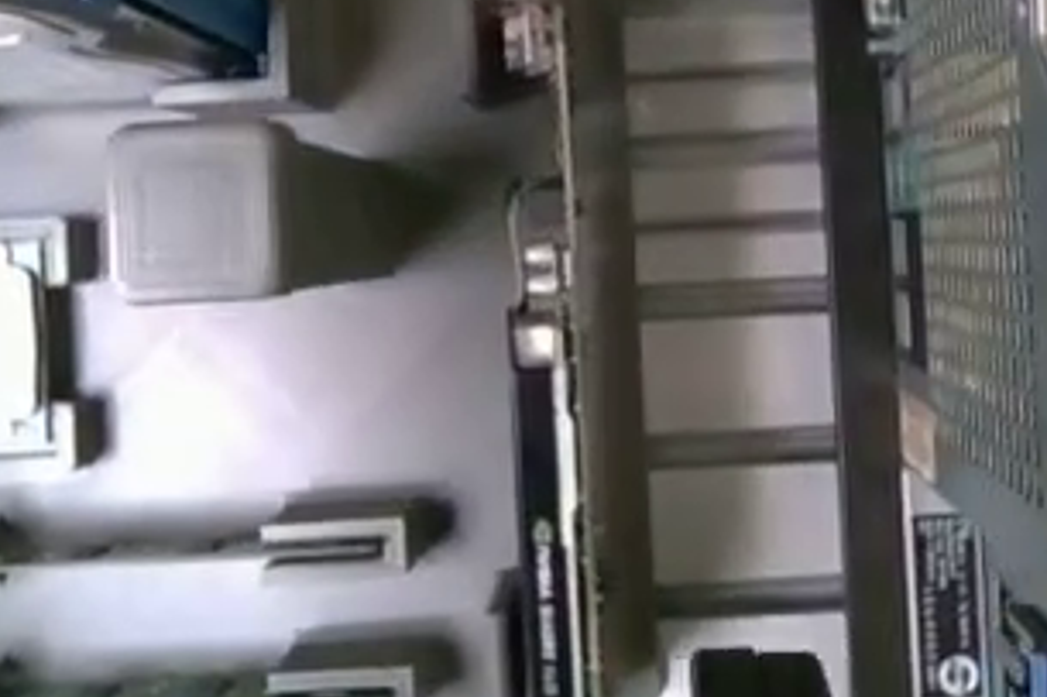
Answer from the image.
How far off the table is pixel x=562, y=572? Roughly 8.1 cm
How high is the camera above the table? Roughly 36.2 cm
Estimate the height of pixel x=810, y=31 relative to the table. Roughly 0.0 cm
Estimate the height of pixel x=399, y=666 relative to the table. Roughly 2.8 cm
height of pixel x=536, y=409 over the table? Roughly 8.1 cm
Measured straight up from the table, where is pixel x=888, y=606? Roughly 1.5 cm
